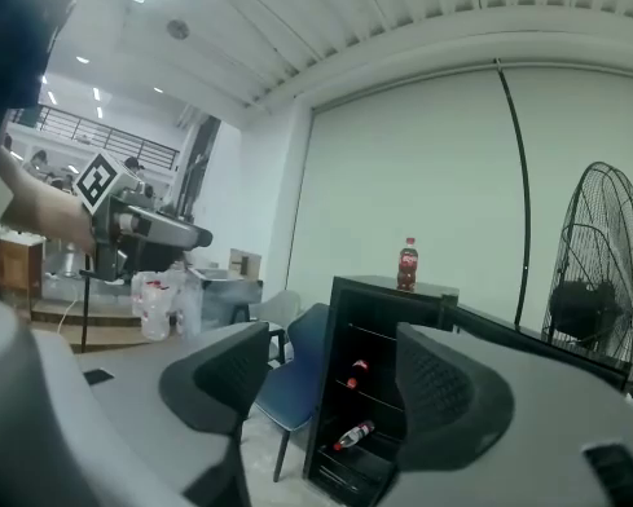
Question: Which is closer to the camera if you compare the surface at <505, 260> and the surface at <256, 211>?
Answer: the surface at <505, 260>

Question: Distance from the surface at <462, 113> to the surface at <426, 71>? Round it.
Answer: around 49 centimetres

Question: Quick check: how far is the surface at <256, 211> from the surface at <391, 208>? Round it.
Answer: around 124 centimetres

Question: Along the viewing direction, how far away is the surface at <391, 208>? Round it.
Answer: around 121 centimetres

